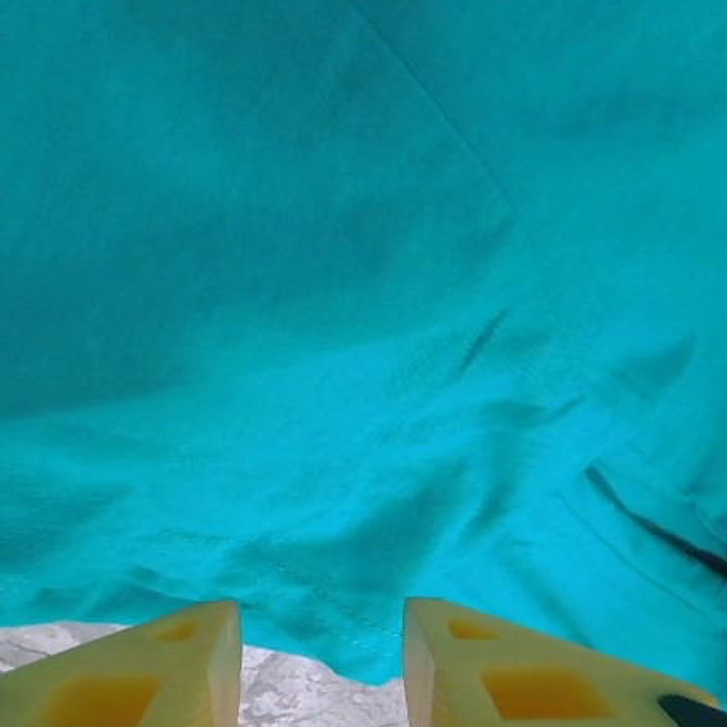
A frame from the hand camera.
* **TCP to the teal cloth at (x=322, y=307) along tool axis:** 1.7 inches
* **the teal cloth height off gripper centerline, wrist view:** up: 1.4 inches
